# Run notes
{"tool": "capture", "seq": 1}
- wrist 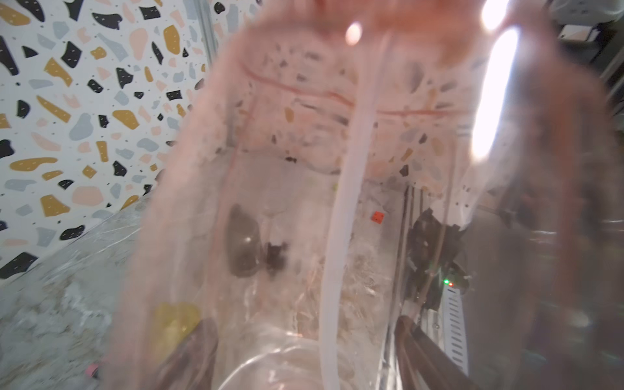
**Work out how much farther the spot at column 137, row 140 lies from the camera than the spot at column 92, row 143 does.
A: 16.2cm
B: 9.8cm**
B

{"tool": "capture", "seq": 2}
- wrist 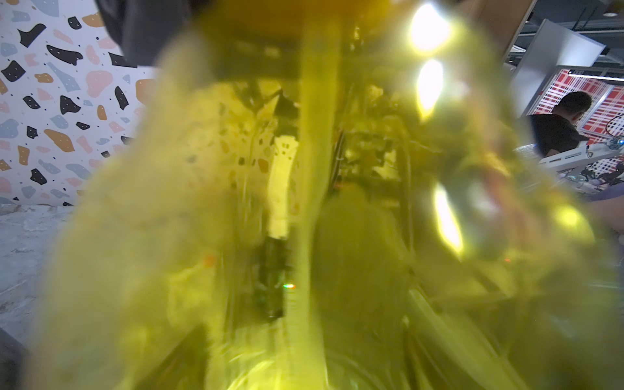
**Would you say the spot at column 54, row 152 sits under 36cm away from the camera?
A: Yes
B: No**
B

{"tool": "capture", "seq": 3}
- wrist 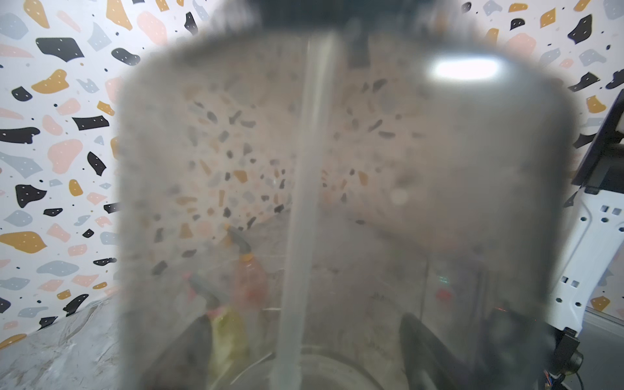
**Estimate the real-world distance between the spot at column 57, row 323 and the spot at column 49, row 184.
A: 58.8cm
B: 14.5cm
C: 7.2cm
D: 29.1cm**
D

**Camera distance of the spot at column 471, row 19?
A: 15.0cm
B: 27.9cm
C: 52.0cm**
C

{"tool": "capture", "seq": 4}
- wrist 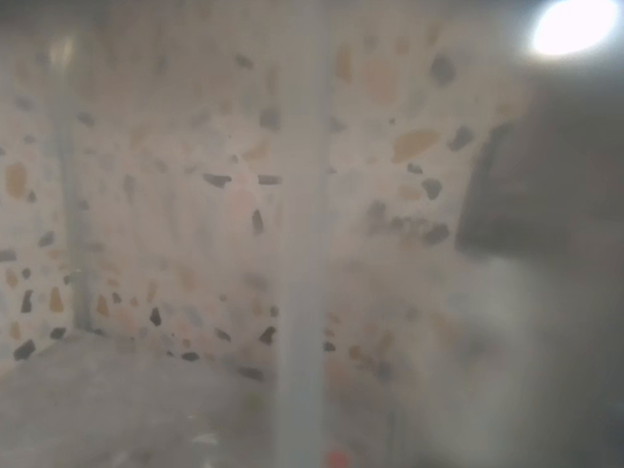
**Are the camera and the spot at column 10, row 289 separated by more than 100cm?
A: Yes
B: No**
B

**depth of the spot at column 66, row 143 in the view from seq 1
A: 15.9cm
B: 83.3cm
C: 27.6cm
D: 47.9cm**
D

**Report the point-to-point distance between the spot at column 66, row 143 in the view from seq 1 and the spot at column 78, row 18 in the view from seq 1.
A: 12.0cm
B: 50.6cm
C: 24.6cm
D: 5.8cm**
C

